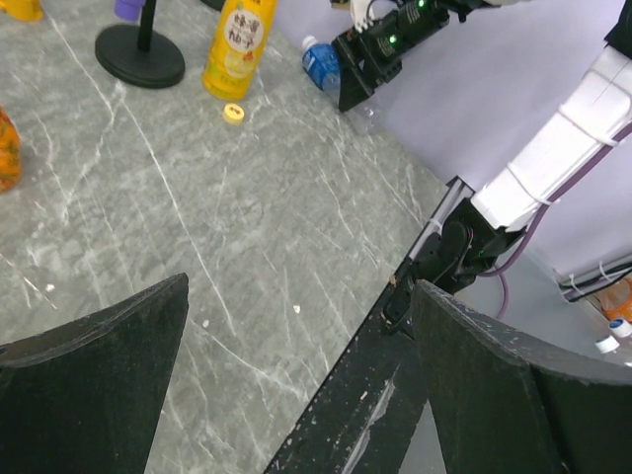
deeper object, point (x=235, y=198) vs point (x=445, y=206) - Point (x=445, y=206)
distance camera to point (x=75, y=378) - 3.1 inches
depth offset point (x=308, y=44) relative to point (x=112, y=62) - 9.7 inches
